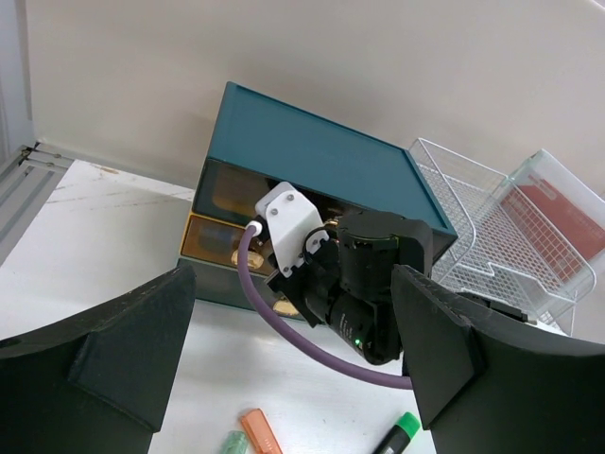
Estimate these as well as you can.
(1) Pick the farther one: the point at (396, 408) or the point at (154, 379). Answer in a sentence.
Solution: For the point at (396, 408) versus the point at (154, 379), the deeper object is the point at (396, 408).
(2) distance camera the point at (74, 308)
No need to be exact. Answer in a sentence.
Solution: The distance between the lens and the point at (74, 308) is 44 cm.
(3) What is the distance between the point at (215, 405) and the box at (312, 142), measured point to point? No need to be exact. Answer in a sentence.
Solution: As the crow flies, the point at (215, 405) to the box at (312, 142) is 35 cm.
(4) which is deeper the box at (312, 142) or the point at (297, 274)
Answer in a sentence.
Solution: Of the box at (312, 142) and the point at (297, 274), the one sitting further away is the box at (312, 142).
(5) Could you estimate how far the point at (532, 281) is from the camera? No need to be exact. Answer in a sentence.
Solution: From the lens, the point at (532, 281) is about 54 cm away.
